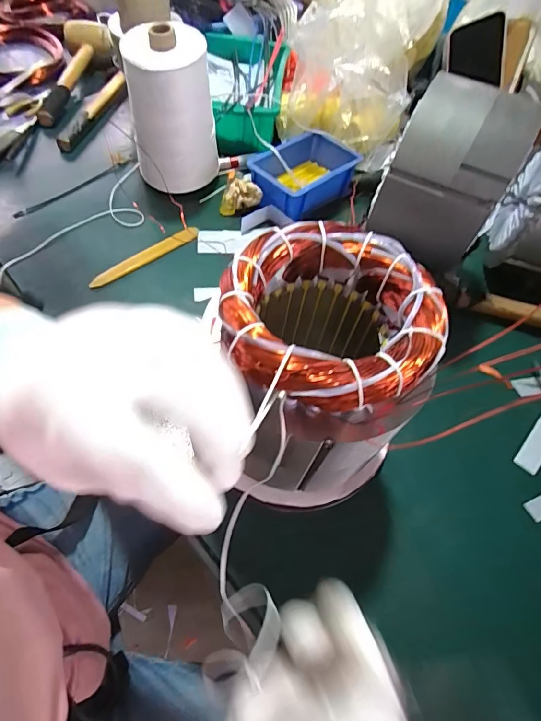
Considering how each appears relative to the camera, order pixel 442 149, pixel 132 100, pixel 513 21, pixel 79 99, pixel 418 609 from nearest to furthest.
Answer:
pixel 418 609 < pixel 442 149 < pixel 132 100 < pixel 513 21 < pixel 79 99

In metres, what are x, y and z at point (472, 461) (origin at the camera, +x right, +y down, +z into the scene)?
(0.198, 0.105, 0.390)

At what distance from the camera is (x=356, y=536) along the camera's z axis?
358 millimetres

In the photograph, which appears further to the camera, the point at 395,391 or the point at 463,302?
the point at 463,302

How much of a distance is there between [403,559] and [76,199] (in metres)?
0.618

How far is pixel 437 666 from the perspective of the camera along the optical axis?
0.942 ft

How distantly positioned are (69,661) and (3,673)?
13.5 cm

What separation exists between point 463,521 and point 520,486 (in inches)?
2.96

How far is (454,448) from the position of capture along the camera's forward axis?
15.48 inches

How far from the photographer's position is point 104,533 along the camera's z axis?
0.483 meters

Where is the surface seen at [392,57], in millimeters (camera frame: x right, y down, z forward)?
(194, -488, 713)

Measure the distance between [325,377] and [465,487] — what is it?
0.858ft

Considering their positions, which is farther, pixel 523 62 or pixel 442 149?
pixel 523 62

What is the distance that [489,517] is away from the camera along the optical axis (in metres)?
0.359

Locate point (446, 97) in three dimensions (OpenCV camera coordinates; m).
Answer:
(0.152, -0.227, 0.383)

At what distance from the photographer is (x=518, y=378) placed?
0.468 metres

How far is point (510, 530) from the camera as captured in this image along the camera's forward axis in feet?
1.158

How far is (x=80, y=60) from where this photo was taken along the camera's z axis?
74.8cm

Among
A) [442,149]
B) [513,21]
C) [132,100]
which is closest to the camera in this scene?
[442,149]

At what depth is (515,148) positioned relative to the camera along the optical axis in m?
0.370

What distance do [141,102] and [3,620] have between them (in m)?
0.558

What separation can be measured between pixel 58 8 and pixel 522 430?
3.864 feet

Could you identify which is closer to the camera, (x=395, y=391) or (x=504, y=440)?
(x=395, y=391)
